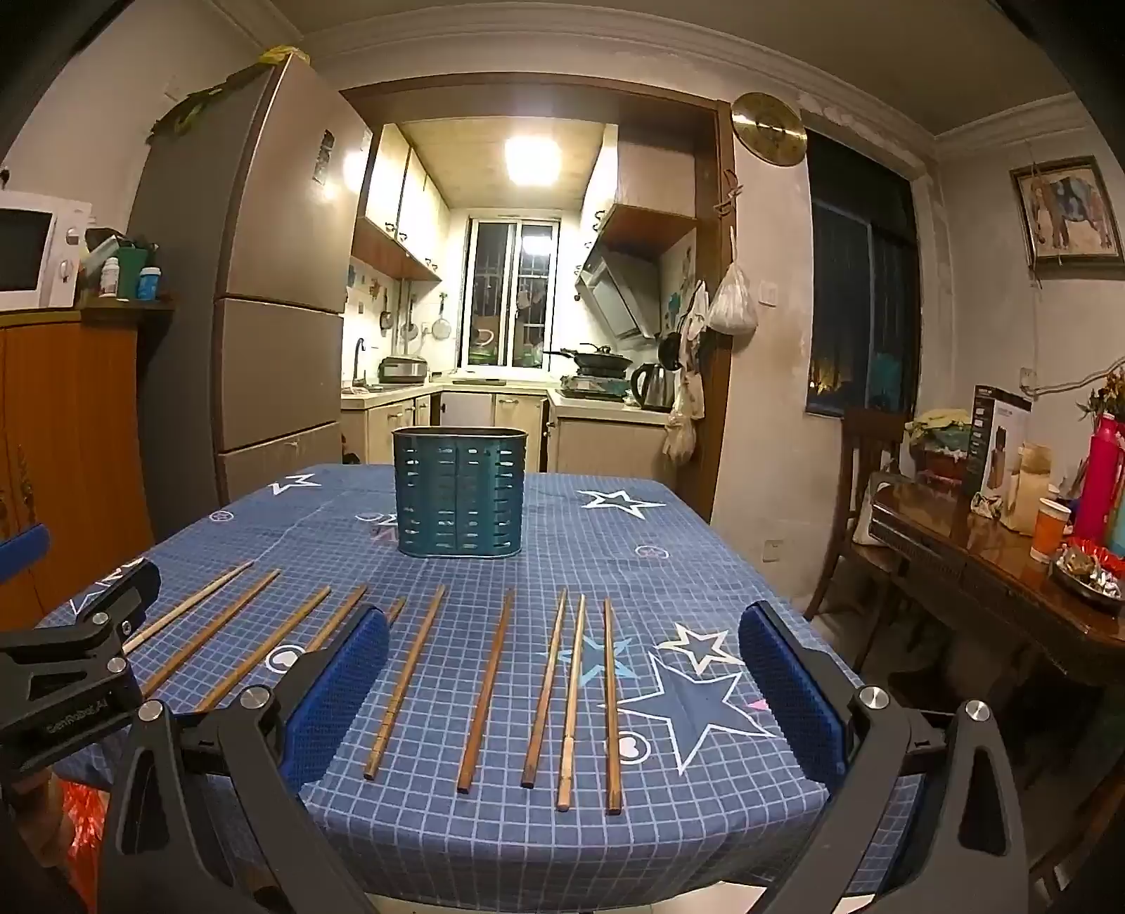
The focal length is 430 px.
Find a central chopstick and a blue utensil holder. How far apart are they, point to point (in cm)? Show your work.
Central chopstick: pixel (510, 597), depth ≈ 39.9 cm
Blue utensil holder: pixel (458, 480), depth ≈ 46.2 cm
Offset across the image ≈ 12.7 cm
Depth offset = 46.2 − 39.9 = 6.3 cm
Straight-line distance = √(offset across the image² + depth offset²) = √(12.7² + 6.3²) = 14.2 cm
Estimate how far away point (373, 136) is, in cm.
149.3
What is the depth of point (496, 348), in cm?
357.0
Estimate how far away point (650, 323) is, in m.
2.223
